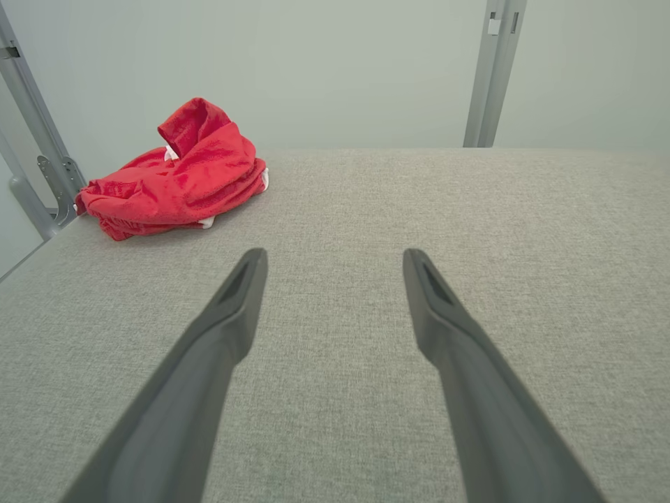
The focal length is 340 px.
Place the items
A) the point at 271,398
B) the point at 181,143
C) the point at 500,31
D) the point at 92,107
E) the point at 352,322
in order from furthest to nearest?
the point at 92,107 → the point at 500,31 → the point at 181,143 → the point at 352,322 → the point at 271,398

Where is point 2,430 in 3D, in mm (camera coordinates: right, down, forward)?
(-178, 96, 169)

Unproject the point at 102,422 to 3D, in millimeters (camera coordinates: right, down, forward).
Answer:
(-122, 90, 174)

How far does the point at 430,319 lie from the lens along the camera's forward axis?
3.41 inches

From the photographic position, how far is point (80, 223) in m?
0.319

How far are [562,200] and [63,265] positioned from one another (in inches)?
17.00

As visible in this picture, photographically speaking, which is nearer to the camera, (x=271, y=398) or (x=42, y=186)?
(x=271, y=398)

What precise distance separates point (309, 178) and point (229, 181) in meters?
0.097

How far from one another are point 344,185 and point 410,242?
0.109 meters

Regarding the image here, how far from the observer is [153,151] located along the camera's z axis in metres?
0.382

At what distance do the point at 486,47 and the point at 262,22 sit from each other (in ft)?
1.311

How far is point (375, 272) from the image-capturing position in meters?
0.244

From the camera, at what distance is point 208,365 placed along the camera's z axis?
72mm

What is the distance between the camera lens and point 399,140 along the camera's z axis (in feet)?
2.346

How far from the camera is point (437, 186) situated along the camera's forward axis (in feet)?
1.096

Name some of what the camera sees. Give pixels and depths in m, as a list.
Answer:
- crumpled garment (177, 177): 0.277 m

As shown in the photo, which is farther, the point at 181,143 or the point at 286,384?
the point at 181,143

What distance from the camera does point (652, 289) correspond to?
0.221 meters
